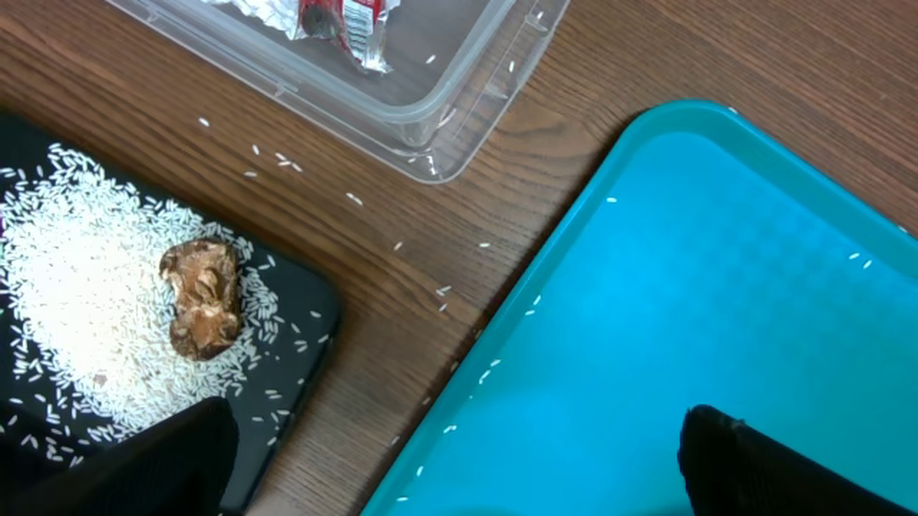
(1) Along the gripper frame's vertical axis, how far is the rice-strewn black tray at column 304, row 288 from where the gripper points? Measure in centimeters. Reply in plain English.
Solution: The gripper's vertical error to the rice-strewn black tray at column 304, row 288, expressed in its own frame, is 6.3 cm down.
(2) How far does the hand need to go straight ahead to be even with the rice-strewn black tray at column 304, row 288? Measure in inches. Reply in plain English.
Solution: Measured along the approach axis, the fingertips are short of the rice-strewn black tray at column 304, row 288 by 6.5 in.
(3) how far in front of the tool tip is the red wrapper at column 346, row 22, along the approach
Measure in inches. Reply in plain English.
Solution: Ignoring sideways offset, the red wrapper at column 346, row 22 is ahead of the fingertips along the gripper's axis by 7.3 in.
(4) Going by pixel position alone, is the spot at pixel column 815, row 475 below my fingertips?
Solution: Yes.
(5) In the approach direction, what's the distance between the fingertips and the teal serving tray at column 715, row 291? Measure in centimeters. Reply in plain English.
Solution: Only counting the approach direction, the teal serving tray at column 715, row 291 is forward of the fingertip plane by 17.3 cm.
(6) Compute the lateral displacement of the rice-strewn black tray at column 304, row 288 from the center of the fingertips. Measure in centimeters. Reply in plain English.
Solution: The side-to-side move that centers the gripper on the rice-strewn black tray at column 304, row 288 is 9.0 cm left.
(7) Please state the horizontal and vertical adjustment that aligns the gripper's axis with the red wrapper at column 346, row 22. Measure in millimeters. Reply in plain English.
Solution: In the tool frame, pointing the fingers straight at the red wrapper at column 346, row 22 calls for a shift of 56 mm left and 77 mm up.
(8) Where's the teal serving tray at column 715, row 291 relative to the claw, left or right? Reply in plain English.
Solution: To grasp the teal serving tray at column 715, row 291, the jaws have to slide right.
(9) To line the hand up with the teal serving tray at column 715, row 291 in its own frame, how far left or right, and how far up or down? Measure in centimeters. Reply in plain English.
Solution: Aligning the claw with the teal serving tray at column 715, row 291 in the tool frame takes 15.4 cm right and 6.9 cm down.
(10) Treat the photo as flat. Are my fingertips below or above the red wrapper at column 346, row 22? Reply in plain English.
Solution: The fingertips appear below the red wrapper at column 346, row 22 in the photo.
